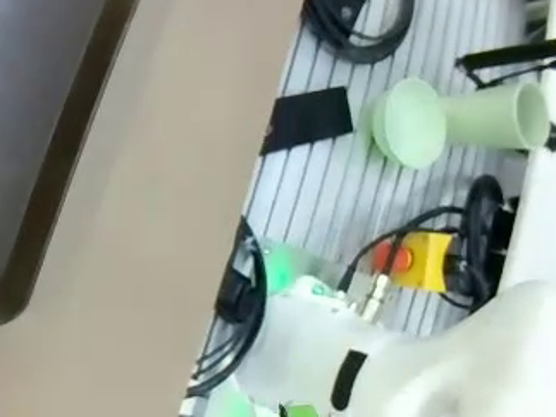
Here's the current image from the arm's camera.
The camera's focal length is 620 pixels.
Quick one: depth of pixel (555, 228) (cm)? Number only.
96.0
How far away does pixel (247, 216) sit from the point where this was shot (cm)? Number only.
69.8
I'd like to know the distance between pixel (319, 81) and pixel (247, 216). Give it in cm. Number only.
19.7
